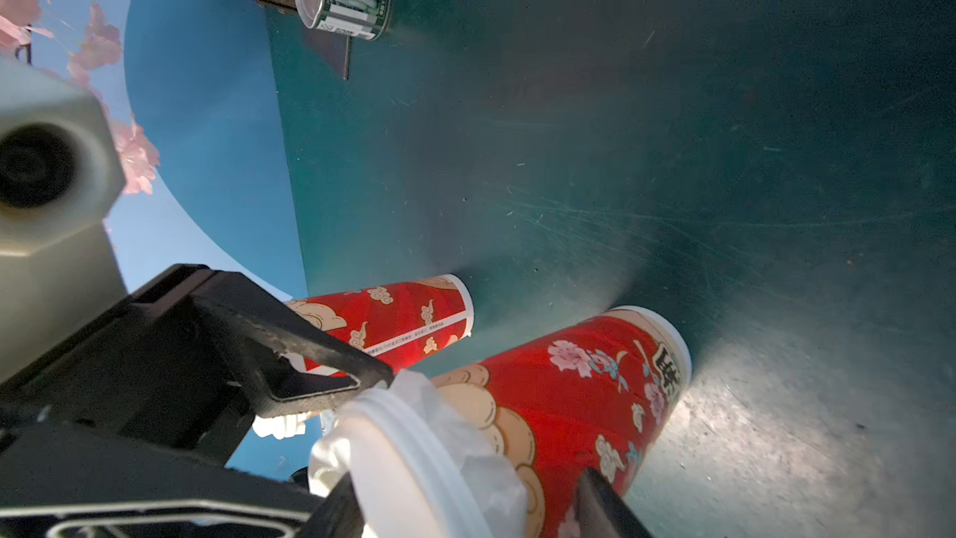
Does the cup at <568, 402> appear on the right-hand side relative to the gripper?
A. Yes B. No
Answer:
A
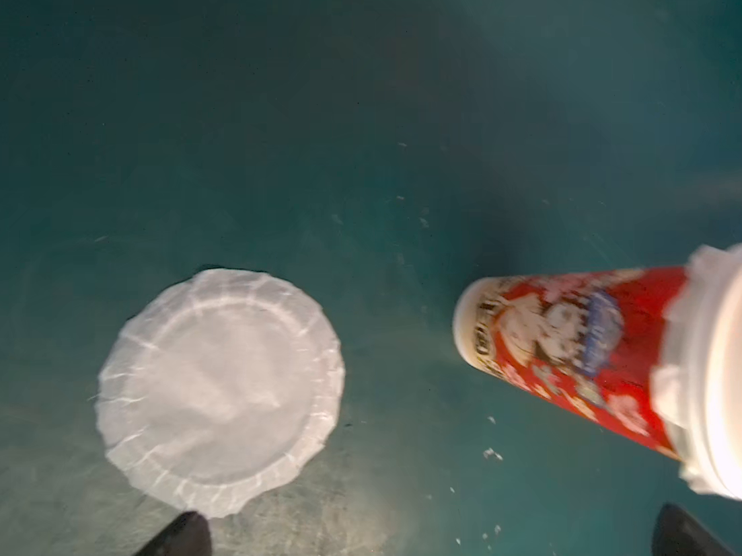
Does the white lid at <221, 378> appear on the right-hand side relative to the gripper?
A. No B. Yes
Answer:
A
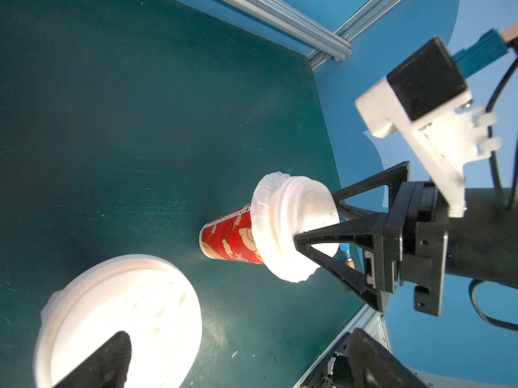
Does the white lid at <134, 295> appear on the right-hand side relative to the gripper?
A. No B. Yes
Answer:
A
